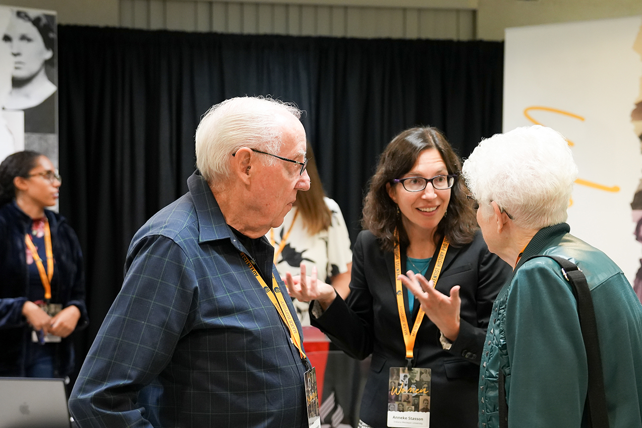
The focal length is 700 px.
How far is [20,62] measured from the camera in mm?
3970

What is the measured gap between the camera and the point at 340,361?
343 cm

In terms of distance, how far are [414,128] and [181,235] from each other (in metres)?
1.08

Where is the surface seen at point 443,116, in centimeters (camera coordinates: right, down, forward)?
(90, -72, 518)

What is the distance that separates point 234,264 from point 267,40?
12.3 feet

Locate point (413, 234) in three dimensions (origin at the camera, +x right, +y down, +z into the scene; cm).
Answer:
(30, 7, 226)

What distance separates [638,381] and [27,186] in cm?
320

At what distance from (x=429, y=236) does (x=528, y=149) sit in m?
0.83

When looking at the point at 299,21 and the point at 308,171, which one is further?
the point at 299,21

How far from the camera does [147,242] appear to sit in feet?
4.56

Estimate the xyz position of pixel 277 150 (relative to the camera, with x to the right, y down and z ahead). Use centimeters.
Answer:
(-9, -14, 155)

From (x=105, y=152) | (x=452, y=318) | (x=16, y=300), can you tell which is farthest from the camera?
(x=105, y=152)

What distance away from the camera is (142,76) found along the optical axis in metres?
4.95

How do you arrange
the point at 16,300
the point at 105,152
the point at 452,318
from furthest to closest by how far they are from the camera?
1. the point at 105,152
2. the point at 16,300
3. the point at 452,318

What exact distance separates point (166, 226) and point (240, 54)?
3.77m

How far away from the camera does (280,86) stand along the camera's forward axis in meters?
5.02

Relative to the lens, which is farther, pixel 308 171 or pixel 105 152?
pixel 105 152

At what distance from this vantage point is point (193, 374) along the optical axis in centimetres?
139

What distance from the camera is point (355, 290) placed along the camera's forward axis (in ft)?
7.56

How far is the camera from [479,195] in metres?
1.53

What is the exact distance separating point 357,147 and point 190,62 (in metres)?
1.30

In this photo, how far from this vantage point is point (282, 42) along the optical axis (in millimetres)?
5020

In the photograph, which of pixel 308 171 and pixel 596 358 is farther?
pixel 308 171
